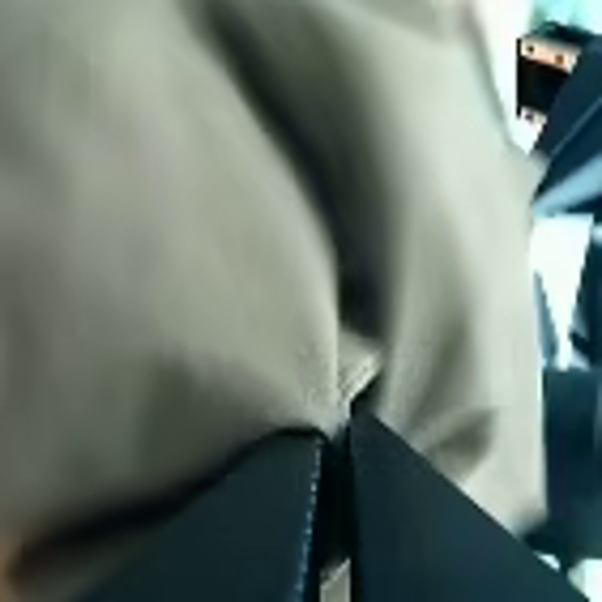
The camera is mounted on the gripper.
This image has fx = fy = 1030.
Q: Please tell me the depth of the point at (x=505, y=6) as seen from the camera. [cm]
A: Depth: 66.3 centimeters.
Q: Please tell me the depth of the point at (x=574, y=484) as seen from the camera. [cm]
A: Depth: 66.5 centimeters.
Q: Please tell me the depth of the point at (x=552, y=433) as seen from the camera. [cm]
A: Depth: 66.5 centimeters.
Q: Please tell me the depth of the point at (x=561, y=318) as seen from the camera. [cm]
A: Depth: 88.5 centimeters.
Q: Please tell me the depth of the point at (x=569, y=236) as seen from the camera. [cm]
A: Depth: 91.1 centimeters.
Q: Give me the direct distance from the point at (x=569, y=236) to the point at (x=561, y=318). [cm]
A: Just about 7.8 centimeters.
